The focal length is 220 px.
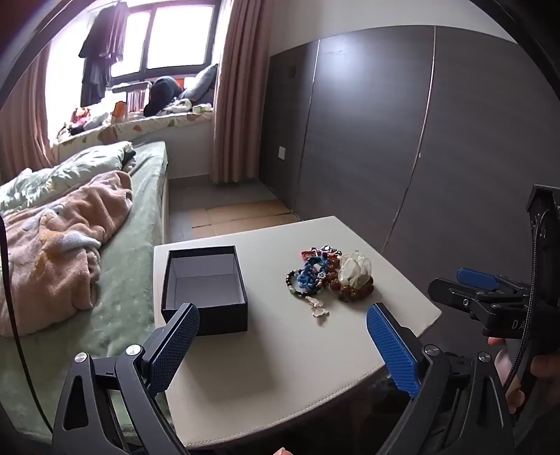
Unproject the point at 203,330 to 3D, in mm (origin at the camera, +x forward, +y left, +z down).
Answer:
(244, 99, 109)

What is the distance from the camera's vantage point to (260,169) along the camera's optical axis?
1892 millimetres

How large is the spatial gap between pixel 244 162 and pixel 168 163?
66.0 cm

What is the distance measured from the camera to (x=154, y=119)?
126.4 cm

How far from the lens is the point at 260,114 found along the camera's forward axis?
5.104ft

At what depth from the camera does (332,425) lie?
0.437 m

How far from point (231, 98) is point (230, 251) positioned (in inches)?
60.17

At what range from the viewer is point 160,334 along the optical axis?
0.076 m

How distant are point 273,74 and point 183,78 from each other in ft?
4.172

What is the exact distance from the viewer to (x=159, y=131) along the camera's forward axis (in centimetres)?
133.7

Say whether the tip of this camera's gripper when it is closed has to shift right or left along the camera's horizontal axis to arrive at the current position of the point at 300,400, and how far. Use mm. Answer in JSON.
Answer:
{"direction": "right", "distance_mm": 21}

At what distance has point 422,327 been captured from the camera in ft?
0.917

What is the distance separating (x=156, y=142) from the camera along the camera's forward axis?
1275 millimetres

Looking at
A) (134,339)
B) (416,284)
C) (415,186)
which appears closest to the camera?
(134,339)

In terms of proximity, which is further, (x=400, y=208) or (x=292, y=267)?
(x=400, y=208)

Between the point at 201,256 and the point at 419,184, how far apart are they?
717mm

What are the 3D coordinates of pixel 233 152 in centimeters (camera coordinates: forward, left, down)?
(160.0, 38.7, -73.6)

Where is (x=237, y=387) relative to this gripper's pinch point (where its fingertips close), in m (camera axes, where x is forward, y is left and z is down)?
(0.072, 0.051, 0.129)

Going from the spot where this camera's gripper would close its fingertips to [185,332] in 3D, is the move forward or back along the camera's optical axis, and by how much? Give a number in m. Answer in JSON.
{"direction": "back", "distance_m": 0.044}

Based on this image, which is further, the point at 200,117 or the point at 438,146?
the point at 200,117

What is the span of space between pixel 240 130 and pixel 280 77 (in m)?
0.533

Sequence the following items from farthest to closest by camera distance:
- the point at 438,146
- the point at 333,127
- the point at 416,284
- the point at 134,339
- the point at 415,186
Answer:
the point at 333,127, the point at 416,284, the point at 415,186, the point at 438,146, the point at 134,339

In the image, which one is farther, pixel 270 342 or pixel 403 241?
pixel 403 241

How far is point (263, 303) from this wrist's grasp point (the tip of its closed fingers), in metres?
0.193

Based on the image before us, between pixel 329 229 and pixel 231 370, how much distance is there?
0.380 meters

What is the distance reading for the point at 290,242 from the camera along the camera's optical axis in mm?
450

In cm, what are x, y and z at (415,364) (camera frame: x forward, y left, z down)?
(6.0, -5.0, 4.5)
